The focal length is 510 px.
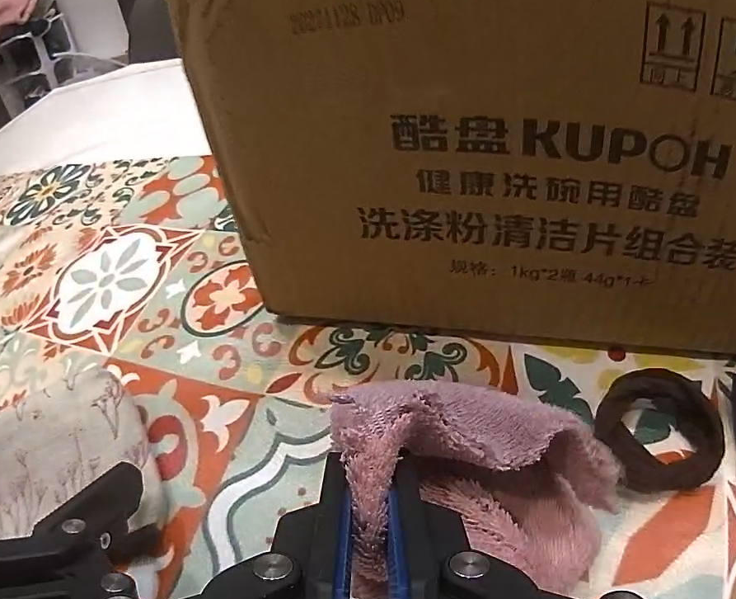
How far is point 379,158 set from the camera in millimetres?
154

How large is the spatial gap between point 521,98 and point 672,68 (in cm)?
4.4

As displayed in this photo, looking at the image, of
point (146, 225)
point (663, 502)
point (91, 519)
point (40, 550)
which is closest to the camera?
point (40, 550)

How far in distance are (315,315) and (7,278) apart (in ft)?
0.864

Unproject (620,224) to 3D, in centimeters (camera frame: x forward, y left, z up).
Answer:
(14.7, -8.0, 2.5)

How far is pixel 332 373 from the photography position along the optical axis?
20.5 cm

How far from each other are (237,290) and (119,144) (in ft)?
0.978

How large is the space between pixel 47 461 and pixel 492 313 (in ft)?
0.617

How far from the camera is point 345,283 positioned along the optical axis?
0.649 feet

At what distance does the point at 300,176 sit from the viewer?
0.166 m

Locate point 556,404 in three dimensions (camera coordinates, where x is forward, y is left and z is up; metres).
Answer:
(0.179, -0.071, -0.039)

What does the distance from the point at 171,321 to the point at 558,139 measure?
0.197 m

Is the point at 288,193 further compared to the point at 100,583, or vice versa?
the point at 288,193

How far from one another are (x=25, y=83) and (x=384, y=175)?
208.6 cm

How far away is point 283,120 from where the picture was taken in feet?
0.498

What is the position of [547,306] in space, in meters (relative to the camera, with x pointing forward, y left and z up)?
(0.181, -0.067, -0.002)

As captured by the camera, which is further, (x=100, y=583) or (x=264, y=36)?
(x=264, y=36)

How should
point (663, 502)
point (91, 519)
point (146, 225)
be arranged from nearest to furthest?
point (91, 519)
point (663, 502)
point (146, 225)

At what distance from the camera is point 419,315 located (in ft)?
0.661

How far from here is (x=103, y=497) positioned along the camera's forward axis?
130 millimetres

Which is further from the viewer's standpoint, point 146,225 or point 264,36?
point 146,225

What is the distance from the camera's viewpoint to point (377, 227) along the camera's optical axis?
0.572ft

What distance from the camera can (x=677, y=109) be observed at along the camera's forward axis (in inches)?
4.53
